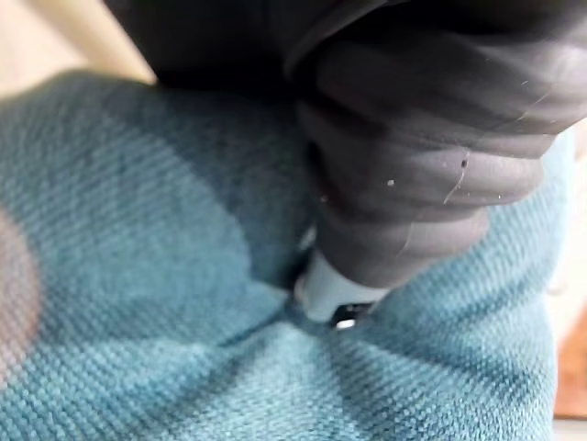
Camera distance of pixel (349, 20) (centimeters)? 6.3
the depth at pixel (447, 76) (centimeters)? 6.0
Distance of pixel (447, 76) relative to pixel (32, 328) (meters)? 0.133
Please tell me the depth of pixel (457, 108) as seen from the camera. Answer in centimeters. 6.2
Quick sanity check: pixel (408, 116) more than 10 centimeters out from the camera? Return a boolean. False
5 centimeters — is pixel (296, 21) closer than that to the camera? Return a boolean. False
